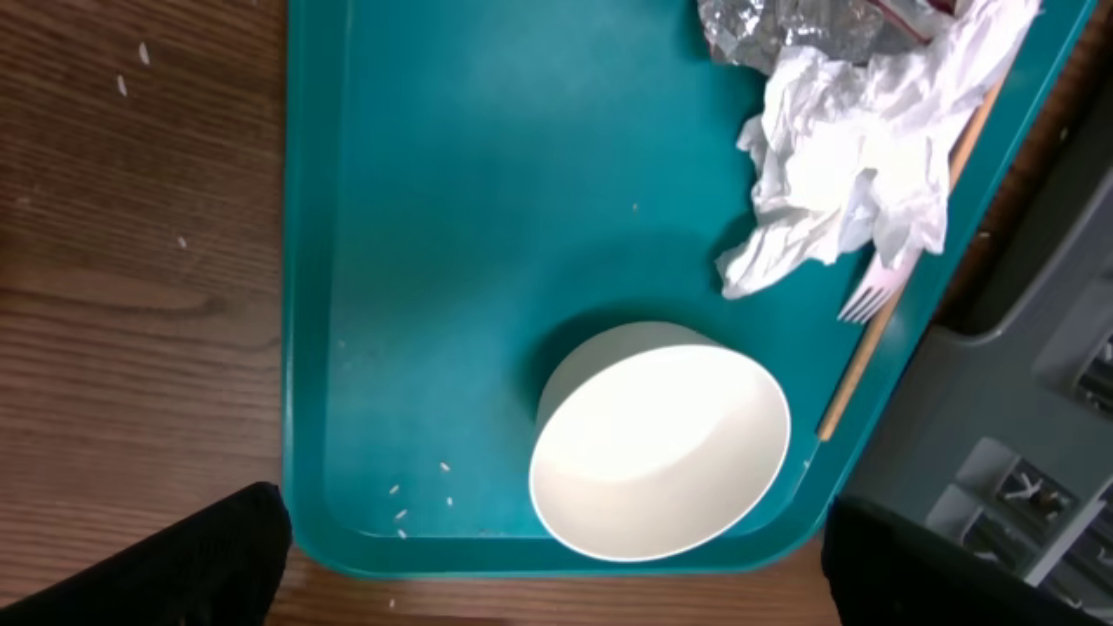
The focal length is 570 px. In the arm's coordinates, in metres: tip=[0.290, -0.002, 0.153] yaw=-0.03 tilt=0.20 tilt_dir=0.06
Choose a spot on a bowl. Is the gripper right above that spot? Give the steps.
Bowl: at (661, 442)
Spot straight below the gripper: (483, 235)
Gap right in the image ~ 0.089 m
Gap up in the image ~ -0.118 m
Image right, in the arm's axes = (cos(yaw), sin(yaw)) = (cos(-0.03), sin(-0.03)) = (1.000, -0.030)
Image up, in the arm's axes = (-sin(yaw), cos(yaw)) = (0.030, 1.000)
Move = gap right * image right + gap up * image up = 0.089 * (1.000, -0.030) + (-0.118) * (0.030, 1.000) = (0.085, -0.121) m
Goal = tip + move = (0.290, -0.002) + (0.085, -0.121) = (0.375, -0.123) m
Length of the move = sqrt(0.085**2 + (-0.121)**2) = 0.148 m
Lined up (within 0.02 m)? 0.148 >= 0.02, so no
